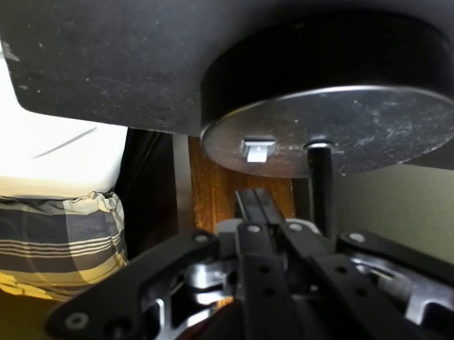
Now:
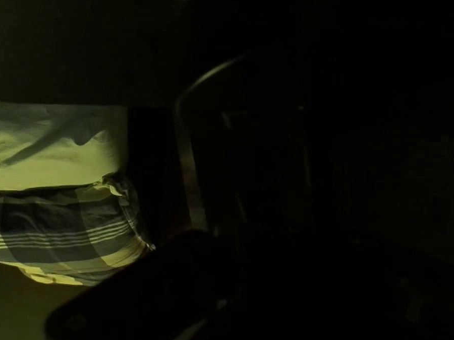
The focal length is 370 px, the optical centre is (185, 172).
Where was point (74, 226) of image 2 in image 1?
[58, 237]
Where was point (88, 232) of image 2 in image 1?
[70, 245]
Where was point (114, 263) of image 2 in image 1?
[90, 279]
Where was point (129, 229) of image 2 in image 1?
[111, 246]
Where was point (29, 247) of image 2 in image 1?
[8, 254]
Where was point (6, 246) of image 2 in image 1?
out of view
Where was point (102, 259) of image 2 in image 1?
[79, 273]
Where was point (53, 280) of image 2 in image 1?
[22, 291]
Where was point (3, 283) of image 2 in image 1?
out of view
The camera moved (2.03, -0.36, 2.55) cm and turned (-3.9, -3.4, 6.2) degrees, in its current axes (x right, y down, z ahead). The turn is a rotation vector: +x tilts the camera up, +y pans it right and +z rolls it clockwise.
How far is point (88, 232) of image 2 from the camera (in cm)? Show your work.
Same point in image 1: (70, 245)
Lens distortion: small
Without the rotation = (70, 245) rotated by (3.9, 3.4, -6.2) degrees = (102, 229)
Disparity in x = 102 - 88 = 14 px
Pixels from centre = 102 - 185 = -83 px
Depth = (focal length * move right - pixels from centre * move ahead) / disparity = (370 * 2.03 - (-83) * 2.55) / 14 = (751.1 - (-211.65)) / 14 = 962.75 / 14 = 68.8 cm
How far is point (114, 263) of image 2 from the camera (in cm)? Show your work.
Same point in image 1: (90, 279)
Lens distortion: small
Without the rotation = (90, 279) rotated by (3.9, 3.4, -6.2) degrees = (125, 259)
Disparity in x = 125 - 114 = 11 px
Pixels from centre = 125 - 185 = -60 px
Depth = (focal length * move right - pixels from centre * move ahead) / disparity = (370 * 2.03 - (-60) * 2.55) / 11 = (751.1 - (-153)) / 11 = 904.1 / 11 = 82.2 cm
